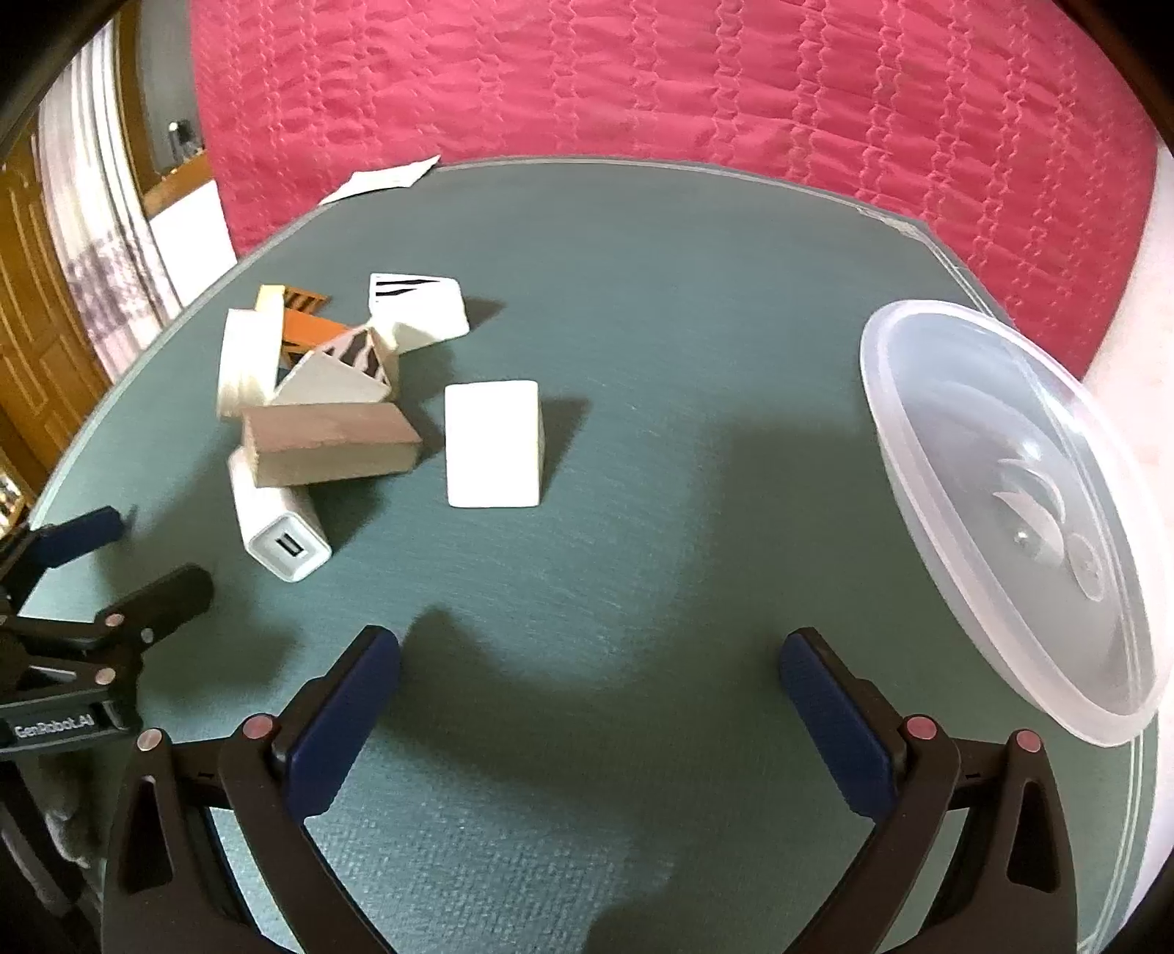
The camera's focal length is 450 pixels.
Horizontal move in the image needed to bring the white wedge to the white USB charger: left.
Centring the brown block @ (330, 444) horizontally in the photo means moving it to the right.
